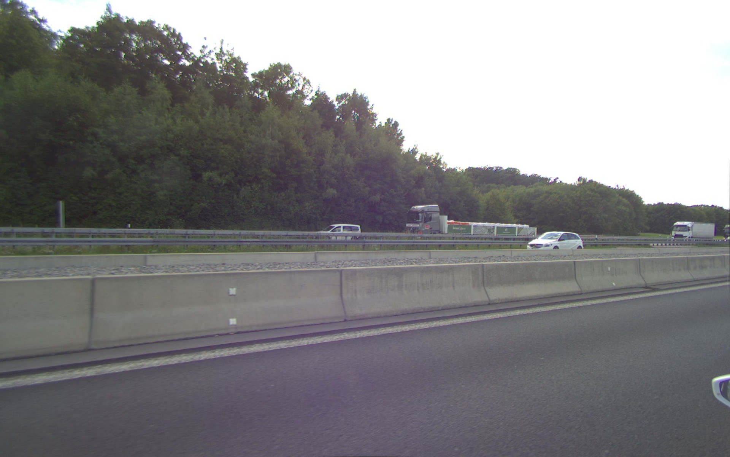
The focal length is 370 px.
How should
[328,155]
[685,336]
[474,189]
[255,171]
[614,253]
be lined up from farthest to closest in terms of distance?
[474,189]
[328,155]
[255,171]
[614,253]
[685,336]

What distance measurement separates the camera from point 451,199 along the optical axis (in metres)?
53.8

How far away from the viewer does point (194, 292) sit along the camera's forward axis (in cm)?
532

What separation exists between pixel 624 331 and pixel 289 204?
36.7m

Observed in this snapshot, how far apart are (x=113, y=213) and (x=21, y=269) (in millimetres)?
31283

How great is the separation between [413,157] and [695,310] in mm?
50044

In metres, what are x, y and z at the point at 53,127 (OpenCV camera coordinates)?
(-25.32, -7.97, 30.10)

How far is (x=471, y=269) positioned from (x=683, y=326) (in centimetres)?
363

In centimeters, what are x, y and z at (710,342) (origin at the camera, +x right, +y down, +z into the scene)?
(486, 152, 532)

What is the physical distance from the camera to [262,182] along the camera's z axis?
39720 mm

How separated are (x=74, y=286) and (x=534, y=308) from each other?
7512 millimetres

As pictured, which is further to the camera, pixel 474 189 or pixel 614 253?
pixel 474 189

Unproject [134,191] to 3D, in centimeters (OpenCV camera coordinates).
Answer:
(-2090, -340, 3346)

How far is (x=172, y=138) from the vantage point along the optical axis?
35.3 meters

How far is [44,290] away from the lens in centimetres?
450

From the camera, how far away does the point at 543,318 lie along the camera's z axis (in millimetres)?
6522

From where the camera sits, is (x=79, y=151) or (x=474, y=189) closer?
(x=79, y=151)

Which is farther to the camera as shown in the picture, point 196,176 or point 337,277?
point 196,176

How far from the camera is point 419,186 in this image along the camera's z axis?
4812 cm

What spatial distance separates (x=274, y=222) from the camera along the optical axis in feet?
131

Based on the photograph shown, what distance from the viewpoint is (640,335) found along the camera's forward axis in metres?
5.64

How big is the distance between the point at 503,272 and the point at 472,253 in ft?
9.70

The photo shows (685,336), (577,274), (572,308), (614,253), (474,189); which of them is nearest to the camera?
(685,336)
